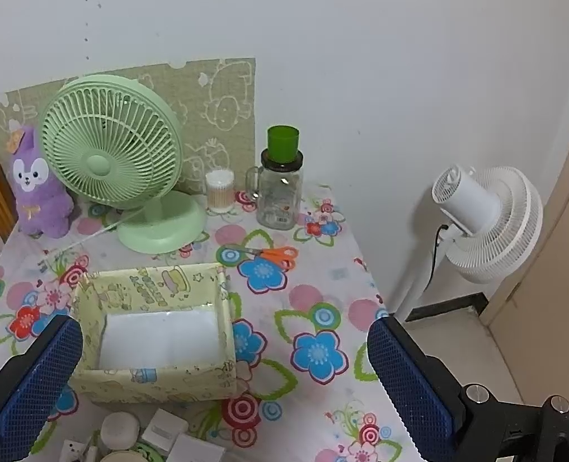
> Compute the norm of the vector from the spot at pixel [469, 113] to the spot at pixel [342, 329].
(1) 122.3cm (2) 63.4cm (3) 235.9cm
2
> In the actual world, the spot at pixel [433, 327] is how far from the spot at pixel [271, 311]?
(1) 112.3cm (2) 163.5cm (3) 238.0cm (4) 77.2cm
1
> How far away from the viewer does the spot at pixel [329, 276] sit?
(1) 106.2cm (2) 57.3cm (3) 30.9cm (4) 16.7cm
2
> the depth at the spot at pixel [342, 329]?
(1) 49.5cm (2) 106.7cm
1
